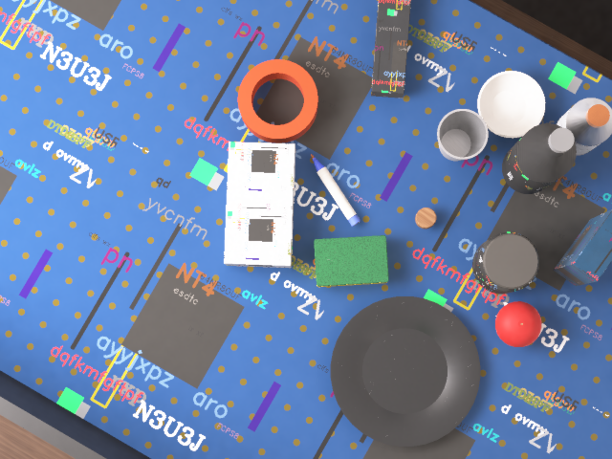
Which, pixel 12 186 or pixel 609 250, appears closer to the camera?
pixel 609 250

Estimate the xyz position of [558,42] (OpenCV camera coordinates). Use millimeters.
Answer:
(505, -374, 2903)

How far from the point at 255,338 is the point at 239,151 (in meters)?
0.273

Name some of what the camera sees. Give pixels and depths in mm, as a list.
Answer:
- marker [336, 192]: 2104 mm
- jar [506, 263]: 1988 mm

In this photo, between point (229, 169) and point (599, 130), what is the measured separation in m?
0.516

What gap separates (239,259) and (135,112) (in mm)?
278

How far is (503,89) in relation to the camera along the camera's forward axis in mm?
2124

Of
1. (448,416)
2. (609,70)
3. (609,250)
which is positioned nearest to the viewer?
(609,250)

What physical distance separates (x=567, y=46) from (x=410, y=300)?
1007mm

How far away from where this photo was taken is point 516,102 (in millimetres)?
2123

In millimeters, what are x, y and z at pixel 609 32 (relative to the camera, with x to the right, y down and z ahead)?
(569, -370, 2725)

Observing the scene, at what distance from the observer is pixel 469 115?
6.687 feet

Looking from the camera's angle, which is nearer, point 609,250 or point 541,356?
point 609,250

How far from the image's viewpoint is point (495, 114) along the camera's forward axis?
83.56 inches

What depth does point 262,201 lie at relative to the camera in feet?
6.744

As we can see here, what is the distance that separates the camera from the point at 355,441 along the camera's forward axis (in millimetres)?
2091

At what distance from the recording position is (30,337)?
6.914ft

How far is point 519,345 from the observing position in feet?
6.750
